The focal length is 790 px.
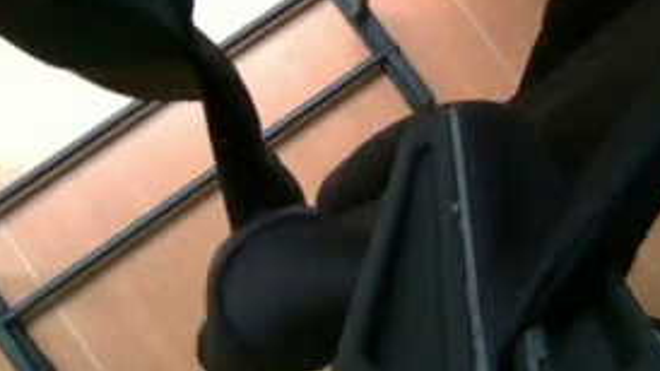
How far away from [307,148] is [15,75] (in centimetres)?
46.6

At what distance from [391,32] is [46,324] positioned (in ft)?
2.332

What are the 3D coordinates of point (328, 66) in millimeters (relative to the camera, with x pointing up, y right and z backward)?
(195, 2, -1288)

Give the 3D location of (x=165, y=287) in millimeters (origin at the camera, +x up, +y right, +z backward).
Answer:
(-159, -252, -1258)

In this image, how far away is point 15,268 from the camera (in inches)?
49.39

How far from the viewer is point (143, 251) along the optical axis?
1265 mm

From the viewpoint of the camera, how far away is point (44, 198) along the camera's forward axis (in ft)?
4.148

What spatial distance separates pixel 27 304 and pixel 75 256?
97 mm

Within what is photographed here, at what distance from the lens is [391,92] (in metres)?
1.294

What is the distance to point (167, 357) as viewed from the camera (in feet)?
4.090

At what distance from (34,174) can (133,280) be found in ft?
0.723

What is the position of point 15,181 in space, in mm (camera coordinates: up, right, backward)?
(6, -474, -1252)

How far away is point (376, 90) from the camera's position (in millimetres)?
1294

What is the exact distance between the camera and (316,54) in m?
1.290

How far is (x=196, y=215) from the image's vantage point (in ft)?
4.169

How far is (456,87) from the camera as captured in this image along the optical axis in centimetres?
129.7
